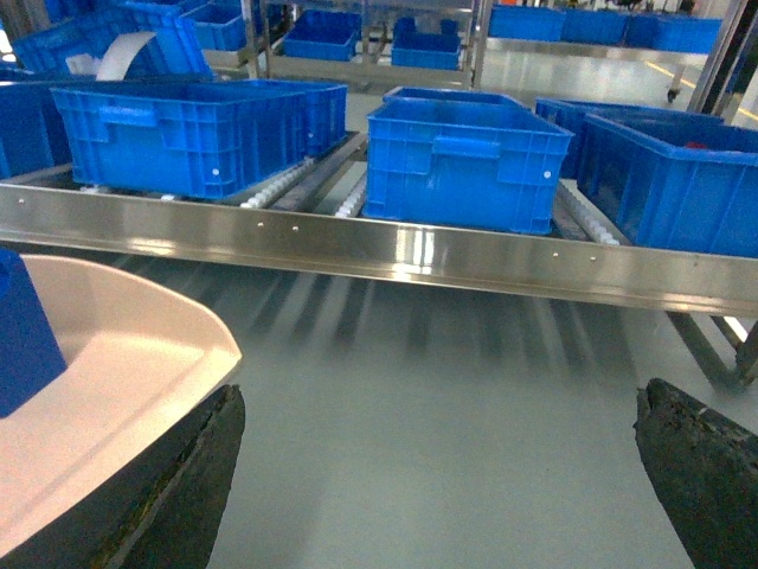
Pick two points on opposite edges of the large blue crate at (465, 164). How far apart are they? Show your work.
True size ≈ 29.1 cm
Edges: (368, 155), (557, 173)
Size in pixels = √((557 − 368)² + (173 − 155)²) = 190 px
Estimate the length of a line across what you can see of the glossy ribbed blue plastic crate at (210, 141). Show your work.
True size ≈ 46.2 cm
Edges: (70, 141), (301, 141)
Size in pixels = 301 − 70 = 231 px
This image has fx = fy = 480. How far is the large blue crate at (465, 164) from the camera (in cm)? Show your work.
Depth = focal length × true size / size in pixels = 480 × 29.1 / 190 = 73.5 cm
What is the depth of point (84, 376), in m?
0.275
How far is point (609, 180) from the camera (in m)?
0.942
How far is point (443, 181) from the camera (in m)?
0.758
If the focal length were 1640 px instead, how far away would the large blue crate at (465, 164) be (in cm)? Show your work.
Depth = focal length × true size / size in pixels = 1640 × 29.1 / 190 = 251.2 cm
